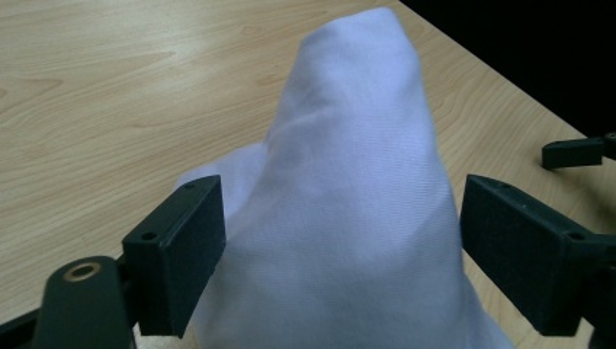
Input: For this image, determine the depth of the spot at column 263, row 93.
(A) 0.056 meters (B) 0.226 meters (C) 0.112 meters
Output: (B)
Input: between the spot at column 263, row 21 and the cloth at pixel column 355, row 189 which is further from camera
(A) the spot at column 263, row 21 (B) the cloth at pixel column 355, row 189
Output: (A)
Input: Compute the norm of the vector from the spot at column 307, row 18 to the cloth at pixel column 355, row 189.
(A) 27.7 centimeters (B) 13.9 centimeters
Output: (A)
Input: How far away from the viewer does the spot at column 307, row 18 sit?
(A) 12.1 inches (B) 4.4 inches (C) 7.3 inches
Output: (A)
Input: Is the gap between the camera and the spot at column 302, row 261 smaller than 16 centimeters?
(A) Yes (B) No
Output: (A)
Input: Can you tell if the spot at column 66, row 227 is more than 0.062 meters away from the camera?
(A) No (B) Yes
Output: (B)
